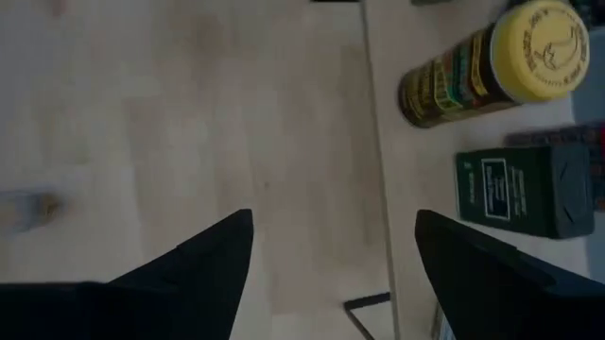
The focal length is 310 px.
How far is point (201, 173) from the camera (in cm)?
35.9
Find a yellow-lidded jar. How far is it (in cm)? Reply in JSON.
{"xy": [492, 60], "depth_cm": 15.3}
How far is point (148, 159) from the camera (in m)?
0.347
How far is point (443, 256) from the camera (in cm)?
8.7
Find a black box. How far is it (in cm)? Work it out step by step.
Position in the image: (525, 193)
Endpoints: (521, 148), (528, 233)
Span in pixels = sqrt((528 - 521)^2 + (233 - 148)^2) = 85 px
Physical span ≈ 5.7 cm
Distance = focal length * physical span / span in pixels = 310 * 5.7 / 85 = 20.8 cm
